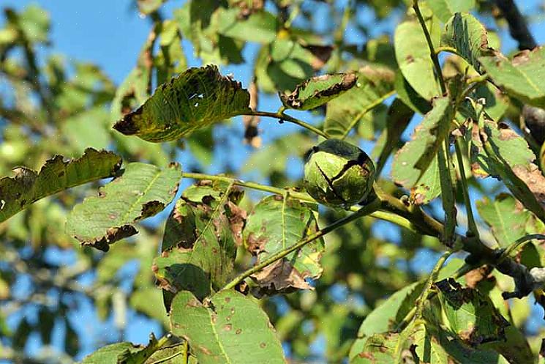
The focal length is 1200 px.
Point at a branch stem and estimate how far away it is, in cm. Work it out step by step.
Pixel: (289, 119)
Edges: (244, 113), (328, 135)
Span in pixels = √((328 − 244)² + (135 − 113)²) = 87 px
True span ≈ 5.6 cm
Depth = focal length × true span ÷ span in pixels = 1200 × 5.6 ÷ 87 = 77.2 cm
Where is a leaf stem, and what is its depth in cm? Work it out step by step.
Pixel: (303, 243)
Edges: (222, 288), (380, 201)
Span in pixels = √((380 − 222)² + (288 − 201)²) = 180 px
True span ≈ 11.5 cm
Depth = focal length × true span ÷ span in pixels = 1200 × 11.5 ÷ 180 = 76.7 cm
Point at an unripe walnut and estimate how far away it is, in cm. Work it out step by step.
Pixel: (338, 173)
Edges: (306, 162), (372, 186)
Span in pixels = √((372 − 306)² + (186 − 162)²) = 70 px
True span ≈ 4.3 cm
Depth = focal length × true span ÷ span in pixels = 1200 × 4.3 ÷ 70 = 73.7 cm
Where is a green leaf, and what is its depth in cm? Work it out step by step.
Pixel: (186, 105)
Edges: (116, 129), (241, 86)
Span in pixels = √((241 − 116)² + (129 − 86)²) = 132 px
True span ≈ 8.0 cm
Depth = focal length × true span ÷ span in pixels = 1200 × 8.0 ÷ 132 = 72.7 cm
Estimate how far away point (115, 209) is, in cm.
77.3
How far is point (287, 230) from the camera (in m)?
0.811
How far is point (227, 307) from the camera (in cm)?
70.9
